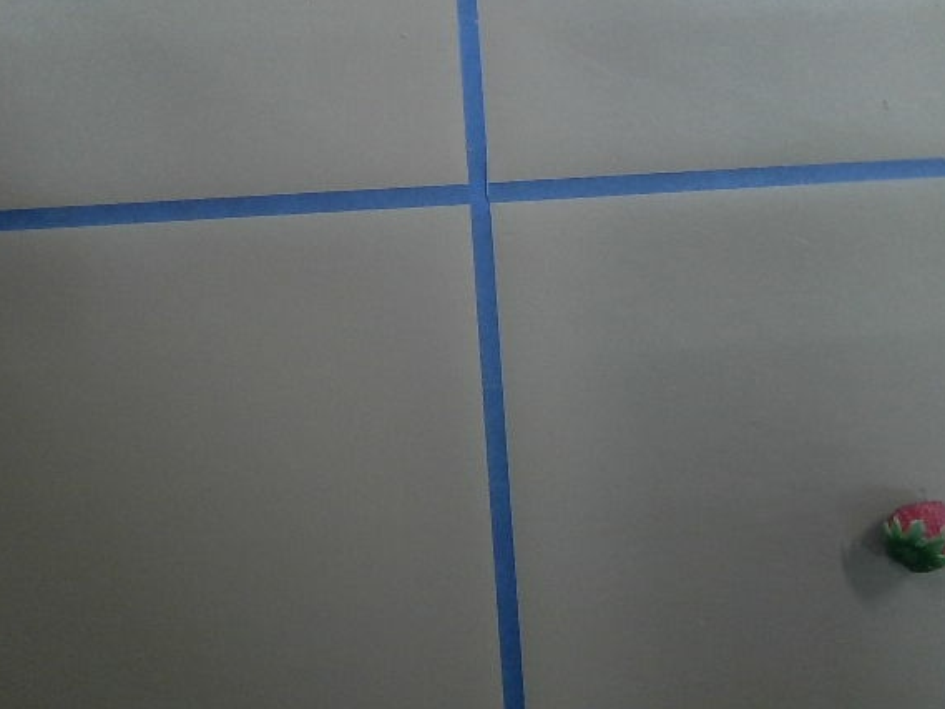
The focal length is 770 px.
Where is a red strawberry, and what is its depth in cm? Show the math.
Position in the image: (919, 532)
Edges: (914, 503), (928, 570)
Apparent size = sqrt((928 - 914)^2 + (570 - 503)^2) = 68 px
Real size ≈ 3.0 cm
Distance from the camera = focal length * real size / apparent size = 770 * 3.0 / 68 = 34.0 cm
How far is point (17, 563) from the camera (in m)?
0.356
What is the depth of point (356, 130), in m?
0.370
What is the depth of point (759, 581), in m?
0.370
